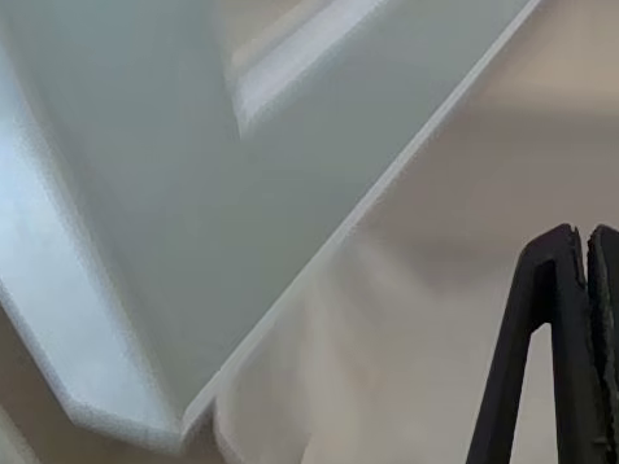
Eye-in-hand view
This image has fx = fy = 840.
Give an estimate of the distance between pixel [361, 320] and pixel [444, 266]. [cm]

9.4 centimeters

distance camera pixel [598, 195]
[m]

0.425 meters

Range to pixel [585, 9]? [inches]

17.6 inches

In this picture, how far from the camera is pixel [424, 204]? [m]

0.467 meters

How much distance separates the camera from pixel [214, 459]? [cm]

87.8 centimeters

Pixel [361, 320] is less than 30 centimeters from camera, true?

nope

